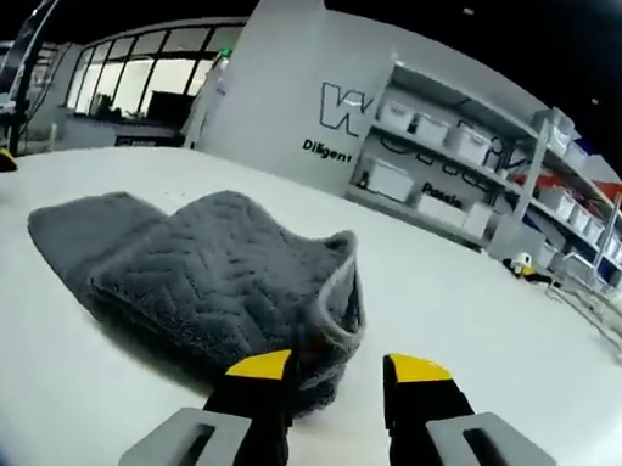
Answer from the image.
Give me the range from the camera to pixel (264, 43).
1: 518 millimetres
2: 1065 millimetres
3: 252 millimetres
4: 2189 millimetres
-> 4
Which is farther out, pixel (422, 309) or pixel (381, 340)?
1: pixel (381, 340)
2: pixel (422, 309)
-> 2
If I'm looking through this camera, how far away is pixel (289, 90)?
1: 4012 millimetres
2: 2372 millimetres
-> 2
Which is closer to where the photo was taken from, pixel (342, 248) or pixel (356, 181)?
1: pixel (356, 181)
2: pixel (342, 248)
-> 2
Measure the straight-line distance from pixel (356, 181) to pixel (381, 340).
1: 503 millimetres
2: 1092 millimetres
3: 5141 millimetres
4: 2370 millimetres
-> 4
